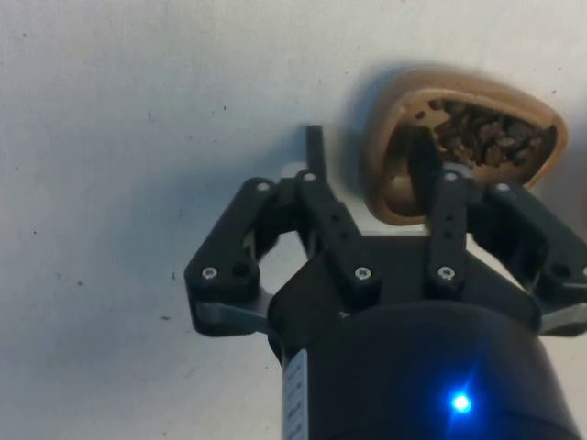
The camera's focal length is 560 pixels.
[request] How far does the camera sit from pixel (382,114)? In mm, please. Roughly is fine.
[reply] 243
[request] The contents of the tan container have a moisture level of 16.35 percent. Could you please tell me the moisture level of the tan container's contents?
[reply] 16.35 percent
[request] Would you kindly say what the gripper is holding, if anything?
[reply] Nothing clearly; its fingers look open
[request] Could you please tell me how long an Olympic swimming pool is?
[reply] 50 metres
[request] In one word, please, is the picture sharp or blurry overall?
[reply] Blurry
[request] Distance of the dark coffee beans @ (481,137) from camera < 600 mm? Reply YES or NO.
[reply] YES
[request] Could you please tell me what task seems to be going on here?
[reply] The gripper seems to be reaching to grasp a tan container of dark bean-like pieces by its rim.
